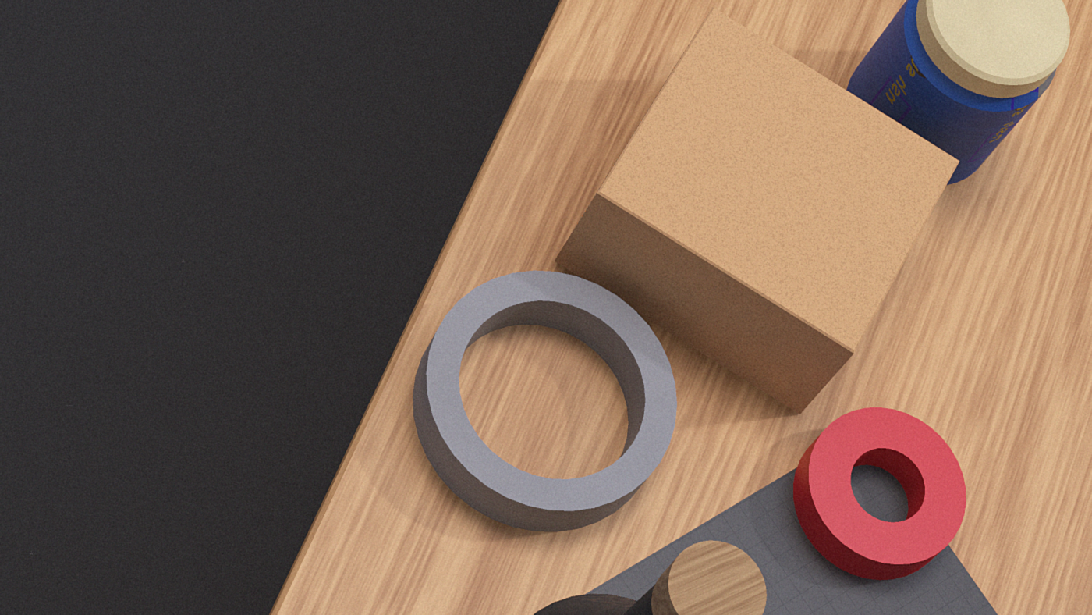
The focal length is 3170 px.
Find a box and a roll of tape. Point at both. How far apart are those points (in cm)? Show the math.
Box: pixel (759, 212), depth ≈ 125.4 cm
Roll of tape: pixel (909, 464), depth ≈ 128.3 cm
Offset in the image plane ≈ 11.9 cm
Depth offset = 128.3 - 125.4 = 2.9 cm
Distance = sqrt(offset in the image plane^2 + depth offset^2) = sqrt(11.9^2 + 2.9^2) = 12.2 cm
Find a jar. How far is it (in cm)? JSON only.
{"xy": [963, 70], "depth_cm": 127.4}
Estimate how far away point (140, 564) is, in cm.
195.1
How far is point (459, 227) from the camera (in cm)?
129.1
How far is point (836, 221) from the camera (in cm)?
126.2
